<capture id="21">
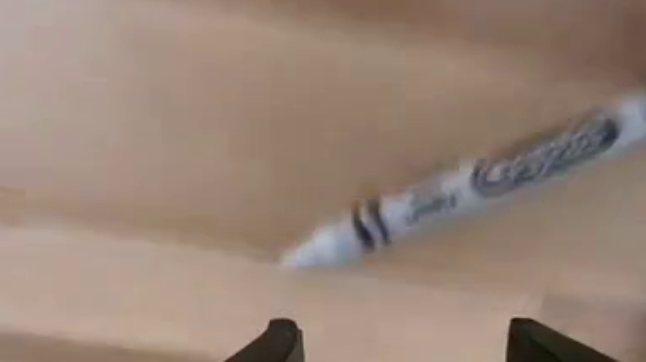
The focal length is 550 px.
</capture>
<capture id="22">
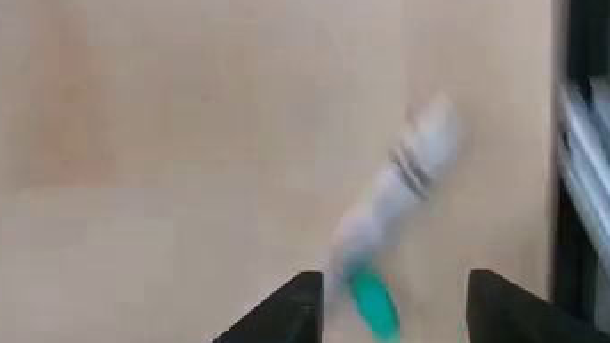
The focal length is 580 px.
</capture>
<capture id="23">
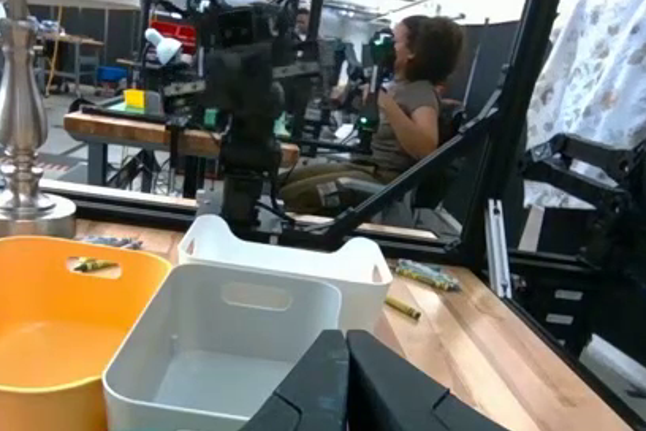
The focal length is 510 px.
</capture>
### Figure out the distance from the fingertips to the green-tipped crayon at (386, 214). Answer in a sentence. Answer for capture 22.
The green-tipped crayon at (386, 214) is 0.072 meters away.

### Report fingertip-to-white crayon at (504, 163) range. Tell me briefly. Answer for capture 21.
0.042 meters from the fingertips.

